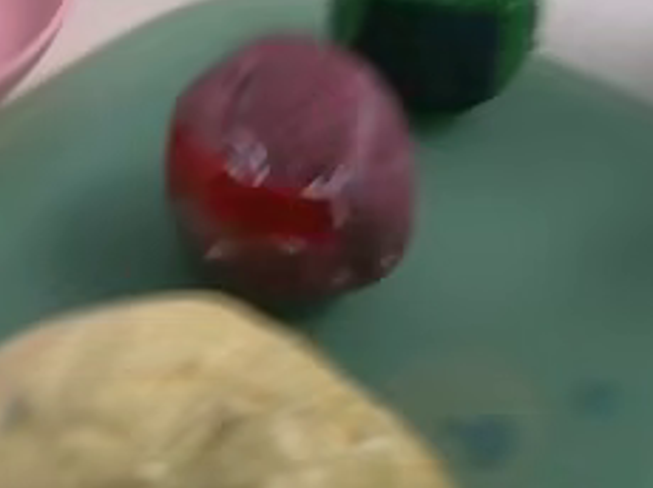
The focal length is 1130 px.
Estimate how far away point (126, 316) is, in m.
0.16
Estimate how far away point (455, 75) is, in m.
0.30
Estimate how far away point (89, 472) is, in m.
0.14
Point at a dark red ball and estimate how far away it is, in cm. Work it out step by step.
Pixel: (288, 154)
Edge pixels: (268, 38), (311, 298)
Size in the image = √((311 − 268)² + (298 − 38)²) = 264 px
Actual size ≈ 5.7 cm
Distance from the camera = focal length × actual size ÷ size in the image = 1130 × 5.7 ÷ 264 = 24.4 cm
